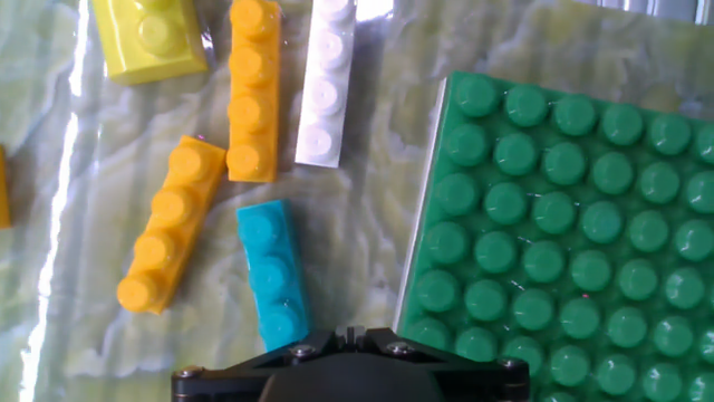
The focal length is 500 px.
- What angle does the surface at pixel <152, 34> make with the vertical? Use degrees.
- 85 degrees
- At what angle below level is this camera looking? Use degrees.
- 87 degrees
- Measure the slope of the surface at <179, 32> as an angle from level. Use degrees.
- 67 degrees
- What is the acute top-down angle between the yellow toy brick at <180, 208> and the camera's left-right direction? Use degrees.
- 68 degrees
